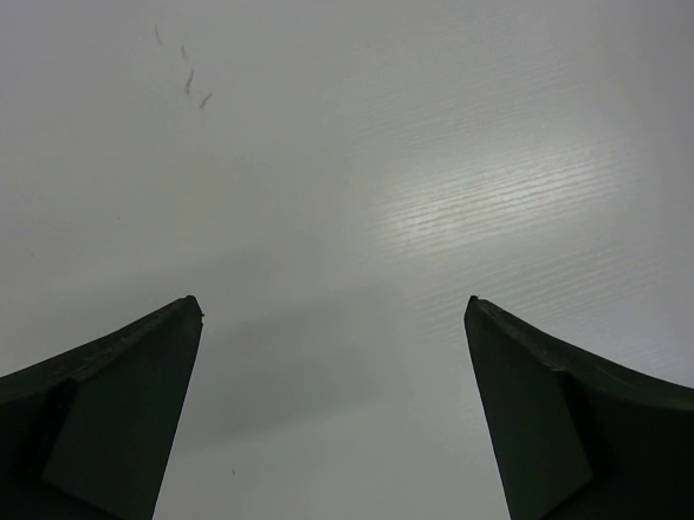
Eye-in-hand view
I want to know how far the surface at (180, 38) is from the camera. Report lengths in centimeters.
31.8 centimetres
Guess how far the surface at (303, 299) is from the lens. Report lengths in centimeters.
32.3 centimetres
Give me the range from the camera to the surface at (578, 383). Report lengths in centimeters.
7.9 centimetres
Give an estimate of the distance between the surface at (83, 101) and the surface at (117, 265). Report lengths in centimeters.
11.7 centimetres
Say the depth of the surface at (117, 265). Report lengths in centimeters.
32.3 centimetres
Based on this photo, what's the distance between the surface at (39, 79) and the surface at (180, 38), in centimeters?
10.2 centimetres
